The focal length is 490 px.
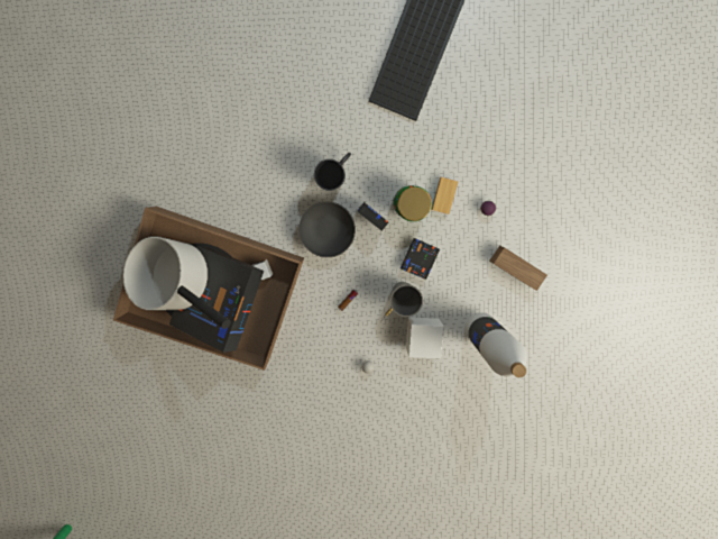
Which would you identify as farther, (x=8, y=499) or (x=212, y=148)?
(x=8, y=499)

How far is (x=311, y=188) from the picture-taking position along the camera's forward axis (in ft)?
4.166

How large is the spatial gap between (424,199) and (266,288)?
1.555ft

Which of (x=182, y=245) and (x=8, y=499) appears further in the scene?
(x=8, y=499)

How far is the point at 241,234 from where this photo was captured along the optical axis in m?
1.287

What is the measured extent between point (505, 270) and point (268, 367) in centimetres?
68.2

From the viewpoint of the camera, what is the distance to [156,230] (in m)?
1.278

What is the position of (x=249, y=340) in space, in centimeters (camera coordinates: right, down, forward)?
(-29.5, 19.2, 133.4)

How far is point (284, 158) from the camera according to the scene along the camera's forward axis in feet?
4.120

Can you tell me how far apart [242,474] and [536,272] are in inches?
38.72

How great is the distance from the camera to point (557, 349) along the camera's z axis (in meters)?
1.359

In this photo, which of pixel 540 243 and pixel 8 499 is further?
pixel 8 499

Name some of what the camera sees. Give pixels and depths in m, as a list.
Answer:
- jar (412, 203): 1.185 m
- bottle (496, 345): 1.106 m
- box (420, 258): 1.280 m
- bowl (327, 229): 1.285 m

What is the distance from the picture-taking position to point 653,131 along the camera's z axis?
1.262 metres

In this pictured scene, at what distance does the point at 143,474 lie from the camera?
1.400 metres

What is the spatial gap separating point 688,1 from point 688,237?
1.910ft

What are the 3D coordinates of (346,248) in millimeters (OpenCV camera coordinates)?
(-33, -53, 1261)

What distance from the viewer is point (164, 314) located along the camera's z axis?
4.323 feet
